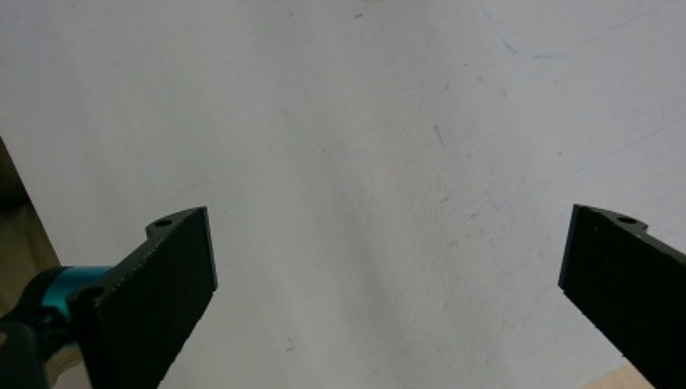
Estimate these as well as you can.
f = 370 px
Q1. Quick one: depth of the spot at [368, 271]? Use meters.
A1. 0.218 m

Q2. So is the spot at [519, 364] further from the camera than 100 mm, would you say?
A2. yes

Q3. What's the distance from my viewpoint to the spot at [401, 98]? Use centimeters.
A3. 22.4 cm

